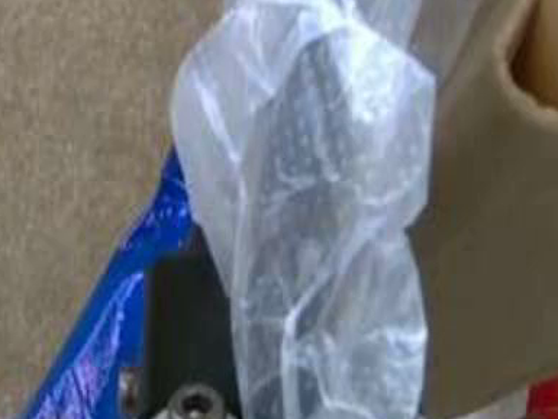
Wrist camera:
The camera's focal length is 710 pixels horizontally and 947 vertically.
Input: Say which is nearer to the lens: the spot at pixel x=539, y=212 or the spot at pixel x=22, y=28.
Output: It's the spot at pixel x=539, y=212.
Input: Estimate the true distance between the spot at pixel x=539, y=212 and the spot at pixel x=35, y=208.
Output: Close to 38.1 centimetres.
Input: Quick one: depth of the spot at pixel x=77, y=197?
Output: It's roughly 44.6 centimetres from the lens.
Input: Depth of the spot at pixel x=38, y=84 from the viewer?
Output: Depth: 46.8 centimetres.
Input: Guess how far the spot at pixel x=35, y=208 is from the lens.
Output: The depth is 43.6 centimetres.
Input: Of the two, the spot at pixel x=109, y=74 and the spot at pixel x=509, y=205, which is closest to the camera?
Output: The spot at pixel x=509, y=205 is closer to the camera.
